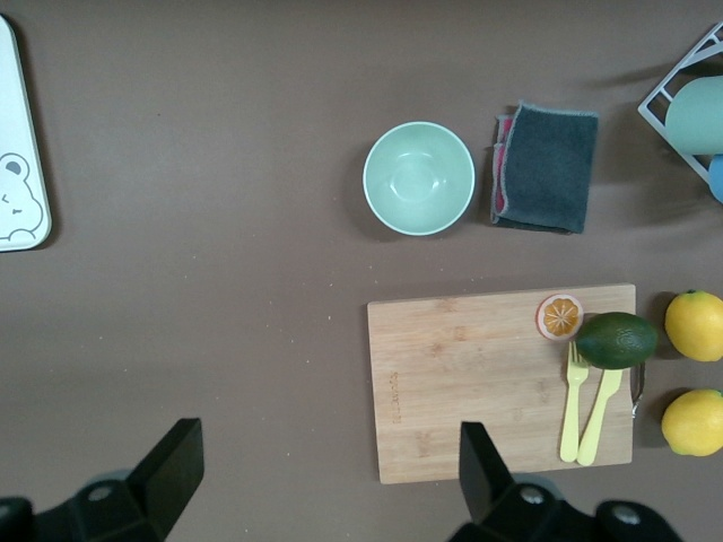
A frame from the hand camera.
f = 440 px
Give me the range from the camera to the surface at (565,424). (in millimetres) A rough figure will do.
552
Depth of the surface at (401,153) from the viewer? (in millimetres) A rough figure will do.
494
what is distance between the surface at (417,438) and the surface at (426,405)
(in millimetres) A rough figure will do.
45
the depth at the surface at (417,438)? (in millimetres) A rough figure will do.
554
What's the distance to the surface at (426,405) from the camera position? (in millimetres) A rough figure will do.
548
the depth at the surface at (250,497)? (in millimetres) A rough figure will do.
576
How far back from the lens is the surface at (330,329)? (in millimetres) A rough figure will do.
545
